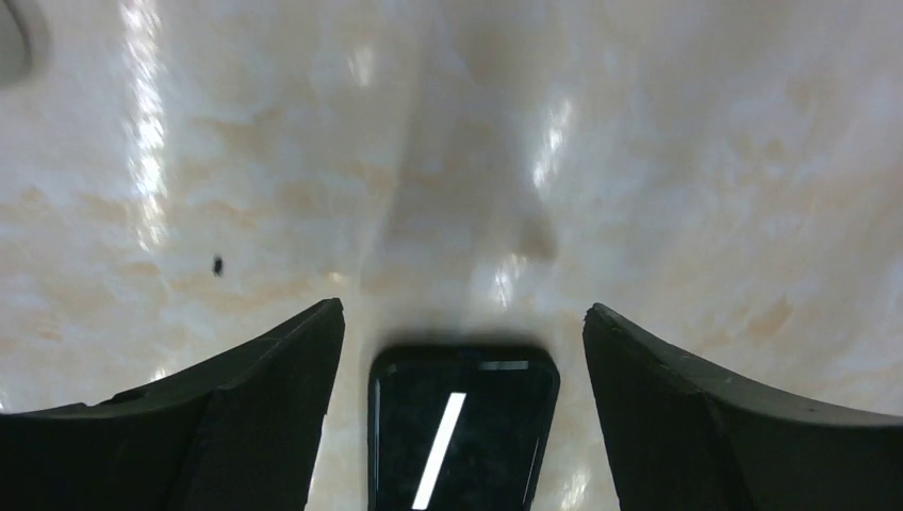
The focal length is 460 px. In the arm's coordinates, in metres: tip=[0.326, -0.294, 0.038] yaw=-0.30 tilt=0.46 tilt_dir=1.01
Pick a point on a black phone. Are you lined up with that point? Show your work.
Black phone: at (459, 399)
Going straight down, the gripper lands at: (451, 282)
Offset right in the image ≈ 0.002 m
Offset up in the image ≈ -0.047 m
Image right, in the arm's axes = (cos(yaw), sin(yaw)) = (cos(-0.30), sin(-0.30)) = (0.955, -0.296)
Image up, in the arm's axes = (-sin(yaw), cos(yaw)) = (0.296, 0.955)
Move = offset right × image right + offset up × image up = 0.002 × (0.955, -0.296) + (-0.047) × (0.296, 0.955) = (-0.012, -0.045) m
Goal = tip + move = (0.326, -0.294) + (-0.012, -0.045) = (0.314, -0.339) m
Distance to move = √((-0.012)² + (-0.045)²) = 0.047 m
Lined up (within 0.02 m)? 0.047 ≥ 0.02, so no
